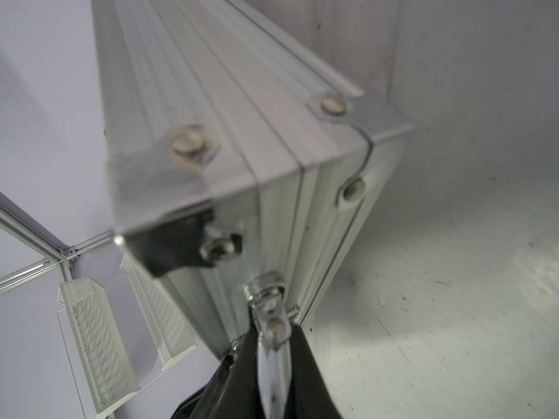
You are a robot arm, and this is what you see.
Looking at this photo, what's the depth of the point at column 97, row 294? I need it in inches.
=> 27.6in
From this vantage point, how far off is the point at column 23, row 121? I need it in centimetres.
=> 47.3cm
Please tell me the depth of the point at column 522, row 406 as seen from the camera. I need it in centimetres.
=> 11.1cm
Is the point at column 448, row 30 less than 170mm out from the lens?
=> yes
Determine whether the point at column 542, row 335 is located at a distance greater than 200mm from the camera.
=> no
